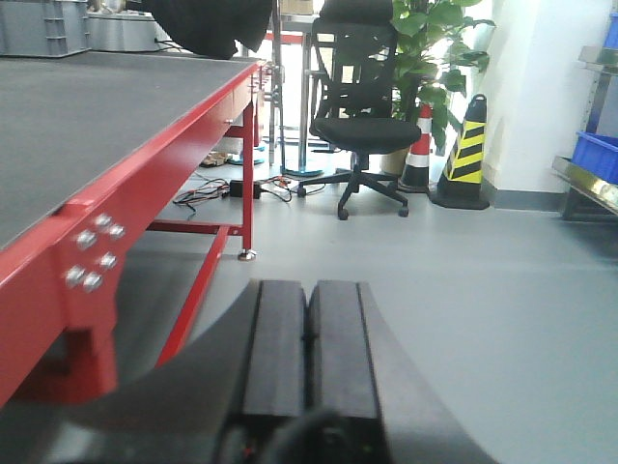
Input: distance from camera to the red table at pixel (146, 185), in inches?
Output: 27.6
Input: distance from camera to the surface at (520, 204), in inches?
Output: 106.8
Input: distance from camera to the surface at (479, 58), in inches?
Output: 114.5
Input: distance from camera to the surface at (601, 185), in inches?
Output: 82.6
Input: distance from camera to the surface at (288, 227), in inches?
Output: 93.0
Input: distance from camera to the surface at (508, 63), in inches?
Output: 104.4
